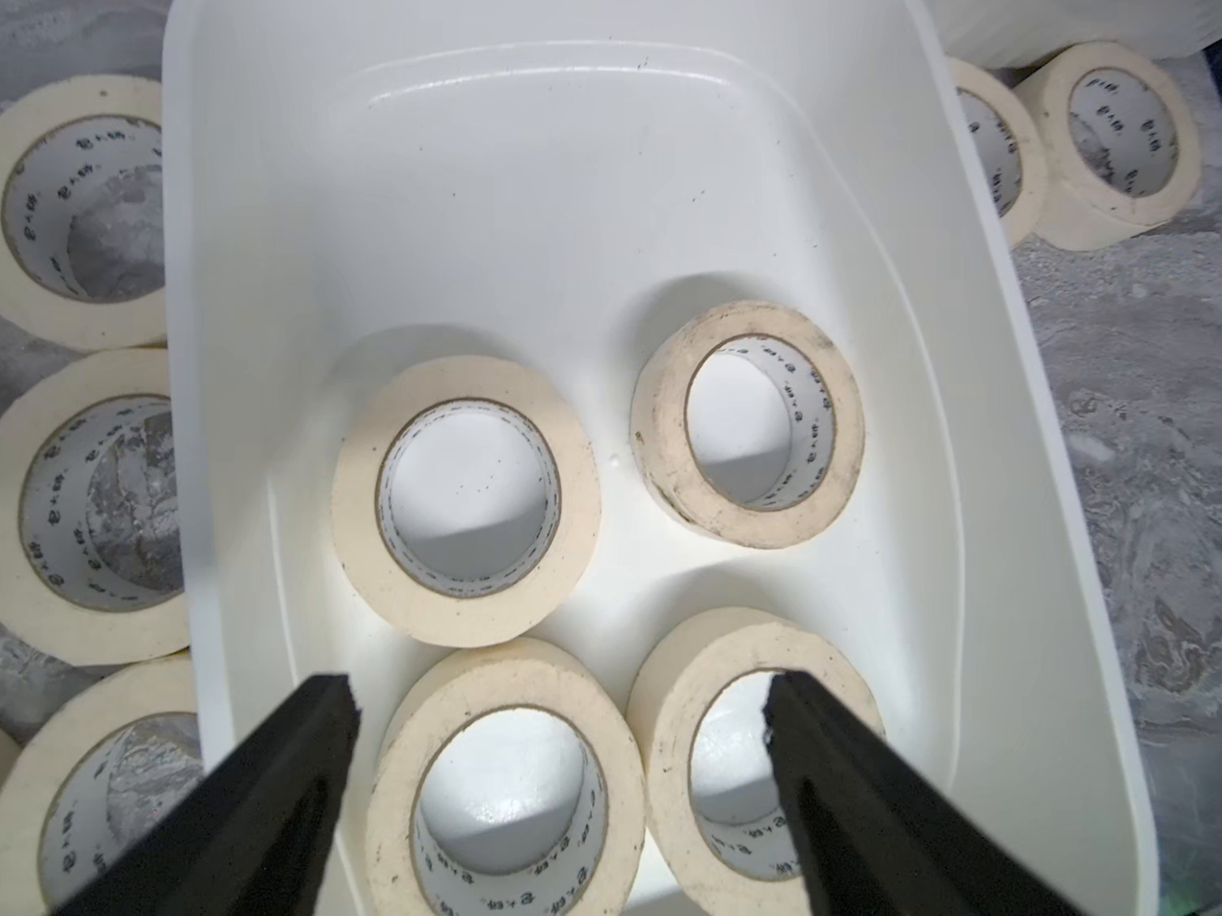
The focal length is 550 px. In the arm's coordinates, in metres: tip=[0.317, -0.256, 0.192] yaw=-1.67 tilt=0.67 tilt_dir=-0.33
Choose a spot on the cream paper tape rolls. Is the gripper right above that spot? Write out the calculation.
Cream paper tape rolls: at (469, 621)
Spot straight below the gripper: (501, 590)
Gap right in the picture ≈ -0.013 m
Gap up in the picture ≈ -0.011 m
Picture right, in the arm's axes = (cos(yaw), sin(yaw)) = (cos(-1.67), sin(-1.67)) = (-0.099, -0.995)
Picture up, in the arm's axes = (-sin(yaw), cos(yaw)) = (0.995, -0.099)
Move = gap right × picture right + gap up × picture up = -0.013 × (-0.099, -0.995) + (-0.011) × (0.995, -0.099) = (-0.010, 0.014) m
Target = tip + move = (0.317, -0.256) + (-0.010, 0.014) = (0.307, -0.242) m
Distance to move = √((-0.010)² + 0.014²) = 0.017 m
Lined up (within 0.02 m)? 0.017 < 0.02, so yes
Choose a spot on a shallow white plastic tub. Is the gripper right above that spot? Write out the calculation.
Shallow white plastic tub: at (553, 195)
Spot straight below the gripper: (501, 590)
Gap right in the picture ≈ 0.028 m
Gap up in the picture ≈ 0.192 m
Picture right, in the arm's axes = (cos(yaw), sin(yaw)) = (cos(-1.67), sin(-1.67)) = (-0.099, -0.995)
Picture up, in the arm's axes = (-sin(yaw), cos(yaw)) = (0.995, -0.099)
Move = gap right × picture right + gap up × picture up = 0.028 × (-0.099, -0.995) + 0.192 × (0.995, -0.099) = (0.188, -0.047) m
Target = tip + move = (0.317, -0.256) + (0.188, -0.047) = (0.505, -0.303) m
Distance to move = √(0.188² + (-0.047)²) = 0.194 m
Lined up (within 0.02 m)? 0.194 ≥ 0.02, so no
